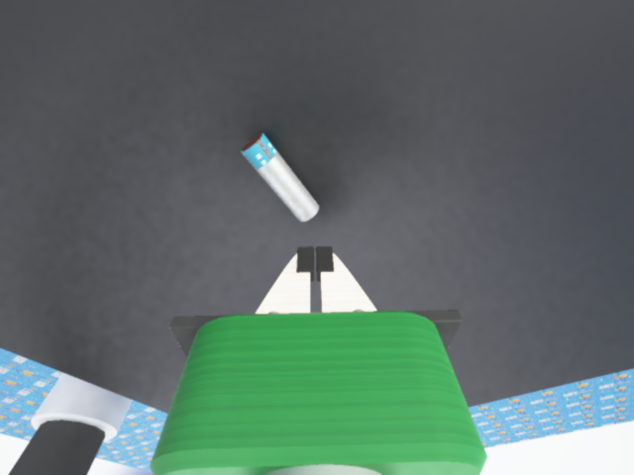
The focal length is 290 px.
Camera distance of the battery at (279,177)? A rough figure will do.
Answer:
15 centimetres
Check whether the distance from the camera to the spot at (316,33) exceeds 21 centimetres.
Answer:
No
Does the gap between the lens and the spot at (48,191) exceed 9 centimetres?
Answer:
Yes
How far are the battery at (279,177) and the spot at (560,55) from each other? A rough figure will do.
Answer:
14 centimetres
